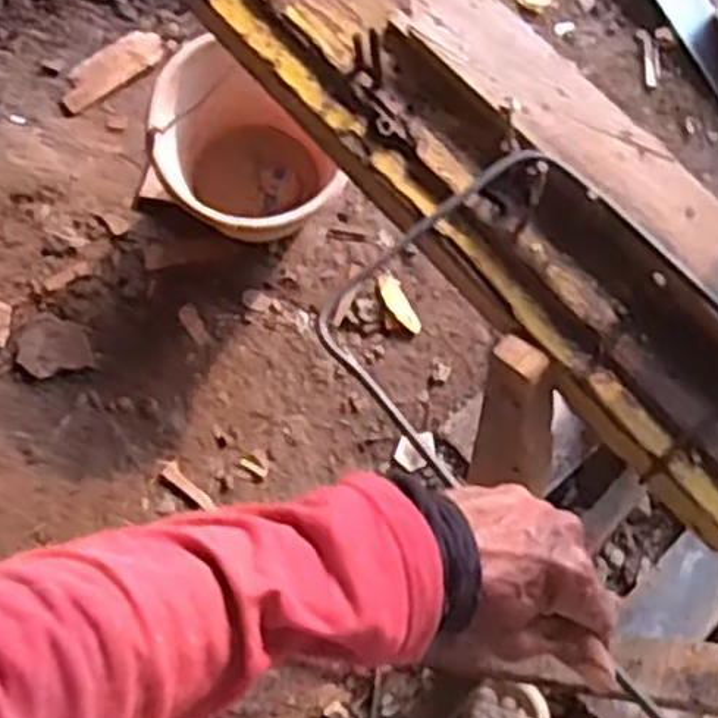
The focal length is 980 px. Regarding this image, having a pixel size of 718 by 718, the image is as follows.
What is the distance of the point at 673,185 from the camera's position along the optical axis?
2.028 feet

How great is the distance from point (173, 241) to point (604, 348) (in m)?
1.037

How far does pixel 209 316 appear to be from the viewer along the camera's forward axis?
153.5 cm

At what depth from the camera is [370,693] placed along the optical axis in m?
1.358

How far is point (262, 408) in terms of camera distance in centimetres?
148.1

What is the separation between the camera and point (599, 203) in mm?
590

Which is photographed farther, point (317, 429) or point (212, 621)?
point (317, 429)

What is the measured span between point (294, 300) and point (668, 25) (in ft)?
2.707

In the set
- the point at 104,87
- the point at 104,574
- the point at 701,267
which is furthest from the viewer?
the point at 104,87

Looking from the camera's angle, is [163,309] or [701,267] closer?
[701,267]

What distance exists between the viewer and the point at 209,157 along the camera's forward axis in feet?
4.956

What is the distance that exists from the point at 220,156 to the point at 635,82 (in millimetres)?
728

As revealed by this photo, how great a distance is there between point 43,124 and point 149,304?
344 millimetres

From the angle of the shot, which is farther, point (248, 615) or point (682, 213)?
point (682, 213)

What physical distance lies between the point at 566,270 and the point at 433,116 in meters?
0.140

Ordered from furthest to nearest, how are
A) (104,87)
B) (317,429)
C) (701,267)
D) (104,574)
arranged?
(104,87) → (317,429) → (701,267) → (104,574)

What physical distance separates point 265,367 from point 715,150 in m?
0.838

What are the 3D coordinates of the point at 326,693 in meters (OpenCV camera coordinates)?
(-0.044, 0.468, 1.363)

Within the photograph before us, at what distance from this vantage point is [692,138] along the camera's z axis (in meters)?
1.637

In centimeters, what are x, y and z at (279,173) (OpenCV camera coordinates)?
(-12.1, -28.5, 151.8)

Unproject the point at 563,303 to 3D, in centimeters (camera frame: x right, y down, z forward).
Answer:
(13.1, -3.6, 61.9)

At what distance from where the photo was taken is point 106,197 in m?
1.558

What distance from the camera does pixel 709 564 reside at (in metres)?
1.319
